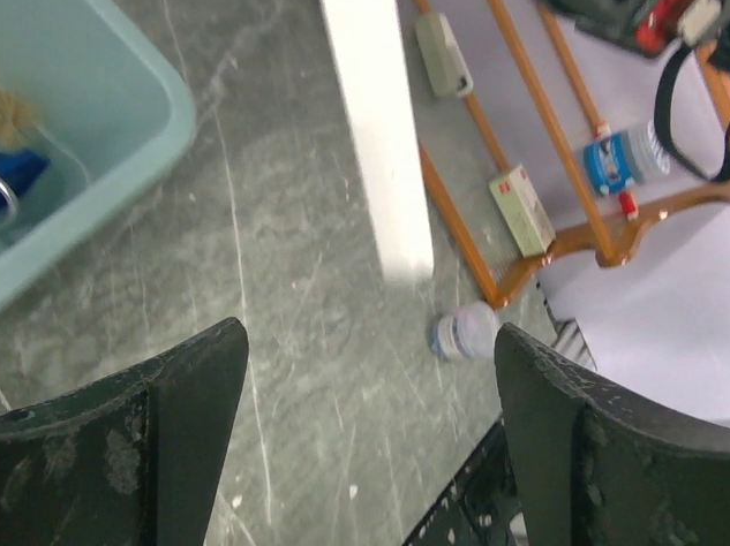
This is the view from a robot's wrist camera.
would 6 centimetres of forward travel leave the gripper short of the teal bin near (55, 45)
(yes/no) Yes.
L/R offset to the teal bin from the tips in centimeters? Left: 15.4 centimetres.
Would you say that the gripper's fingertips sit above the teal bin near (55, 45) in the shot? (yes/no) No.
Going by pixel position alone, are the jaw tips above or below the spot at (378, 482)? Above.
